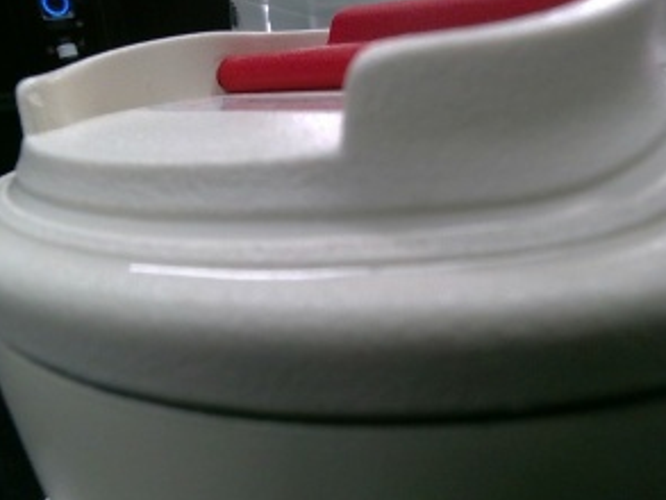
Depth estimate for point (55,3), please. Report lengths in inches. 45.0 in
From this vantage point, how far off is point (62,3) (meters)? 1.156 m
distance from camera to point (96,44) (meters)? 1.228 m
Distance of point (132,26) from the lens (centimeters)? 127.7 cm
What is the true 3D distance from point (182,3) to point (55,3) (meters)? 0.341 m
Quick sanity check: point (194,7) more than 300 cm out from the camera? nope
